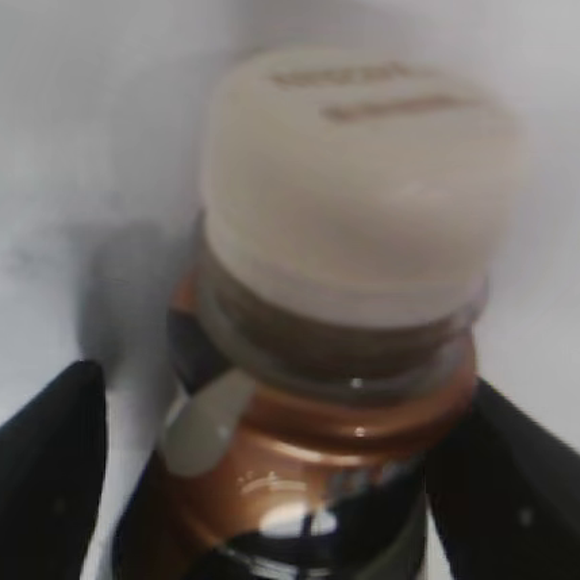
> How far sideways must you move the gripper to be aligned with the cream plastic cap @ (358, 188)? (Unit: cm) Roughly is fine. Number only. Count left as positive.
-1
